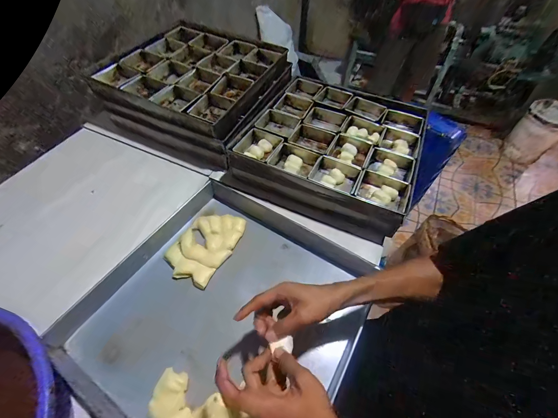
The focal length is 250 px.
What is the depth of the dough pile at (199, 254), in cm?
58.5
